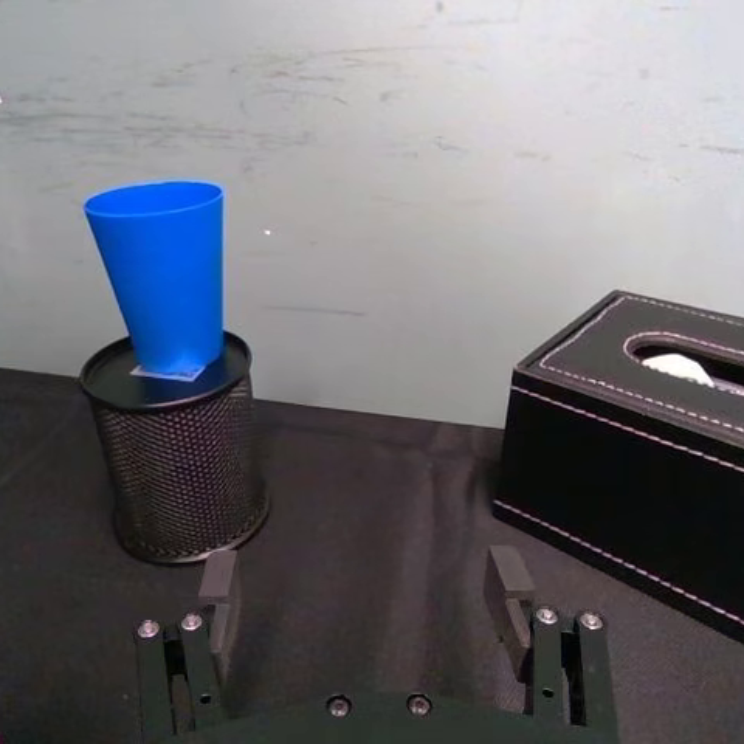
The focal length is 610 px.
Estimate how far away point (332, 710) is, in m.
0.106
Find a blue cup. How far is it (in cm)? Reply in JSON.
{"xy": [158, 231], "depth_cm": 25.5}
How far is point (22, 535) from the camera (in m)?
0.340
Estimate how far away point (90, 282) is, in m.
0.790
